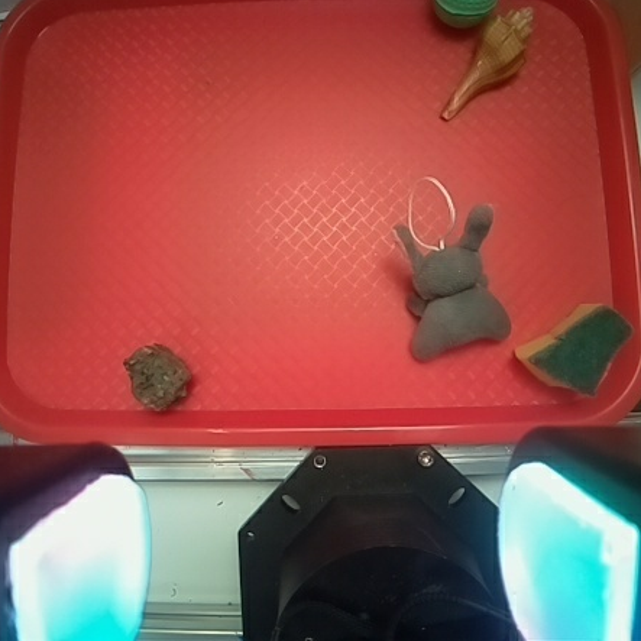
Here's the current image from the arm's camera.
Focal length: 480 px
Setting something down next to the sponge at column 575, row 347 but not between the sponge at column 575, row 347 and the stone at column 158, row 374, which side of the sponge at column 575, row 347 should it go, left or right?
right
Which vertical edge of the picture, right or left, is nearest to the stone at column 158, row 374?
left
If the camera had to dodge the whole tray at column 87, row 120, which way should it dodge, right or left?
right
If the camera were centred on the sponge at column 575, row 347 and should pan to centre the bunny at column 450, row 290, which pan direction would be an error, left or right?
right
